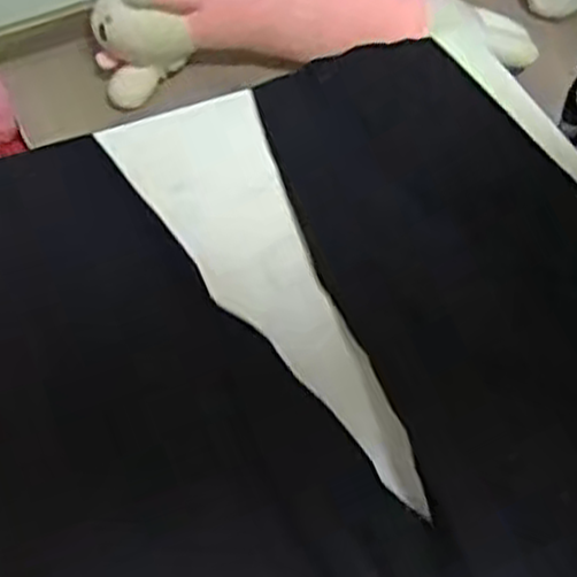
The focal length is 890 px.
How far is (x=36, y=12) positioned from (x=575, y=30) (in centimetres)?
91.9

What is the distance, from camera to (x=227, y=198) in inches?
27.27

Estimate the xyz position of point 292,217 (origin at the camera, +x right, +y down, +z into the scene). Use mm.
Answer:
(3, -55, 678)

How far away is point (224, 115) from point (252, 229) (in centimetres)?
12.2

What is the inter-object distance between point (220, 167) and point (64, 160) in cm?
13.0

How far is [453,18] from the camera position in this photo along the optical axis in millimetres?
1455

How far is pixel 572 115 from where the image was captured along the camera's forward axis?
91.8 cm

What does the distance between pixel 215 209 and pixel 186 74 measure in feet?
2.841

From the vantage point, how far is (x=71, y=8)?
1.505 metres

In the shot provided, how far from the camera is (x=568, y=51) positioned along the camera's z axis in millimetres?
1508

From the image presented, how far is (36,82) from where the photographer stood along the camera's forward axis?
1451 millimetres

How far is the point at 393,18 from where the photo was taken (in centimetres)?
145.0

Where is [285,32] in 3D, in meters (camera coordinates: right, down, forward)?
(-0.005, -0.412, 1.420)

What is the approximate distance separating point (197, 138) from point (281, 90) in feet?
0.314

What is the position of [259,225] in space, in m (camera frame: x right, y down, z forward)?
(-0.022, -0.048, 0.676)

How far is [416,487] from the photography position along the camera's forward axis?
21.19 inches

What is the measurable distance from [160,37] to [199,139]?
0.724 meters

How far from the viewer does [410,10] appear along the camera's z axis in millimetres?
1460
